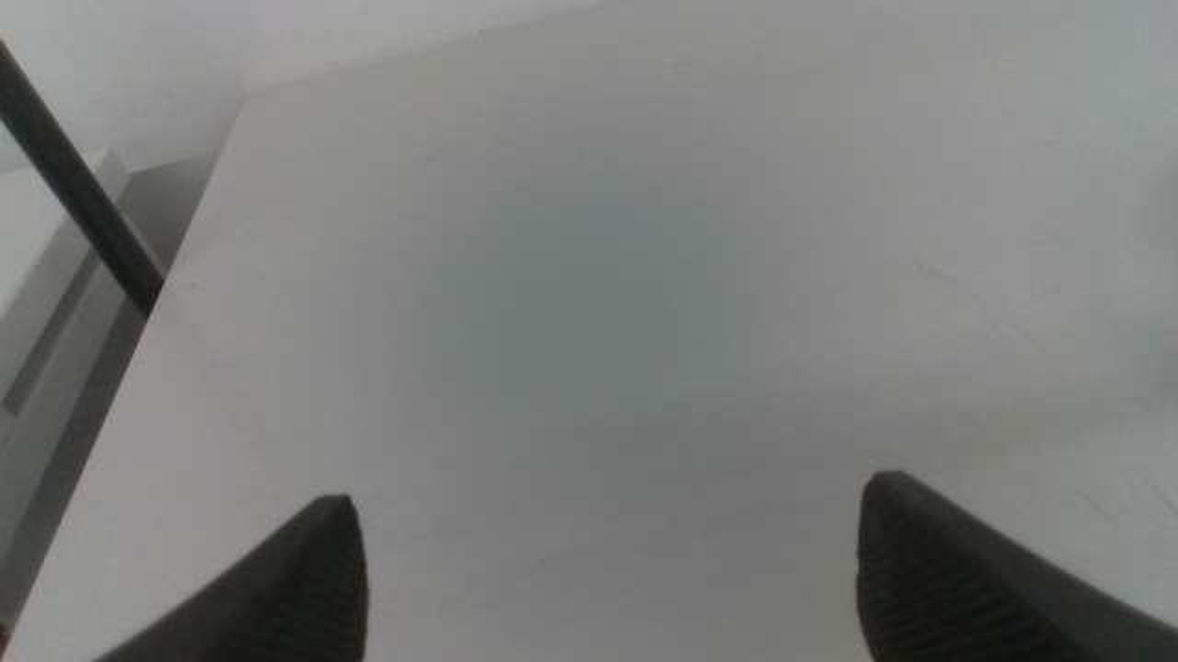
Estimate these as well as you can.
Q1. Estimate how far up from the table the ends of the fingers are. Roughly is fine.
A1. About 5 inches.

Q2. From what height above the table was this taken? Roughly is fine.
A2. About 9 inches.

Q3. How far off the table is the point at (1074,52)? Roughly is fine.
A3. About 0 inches.

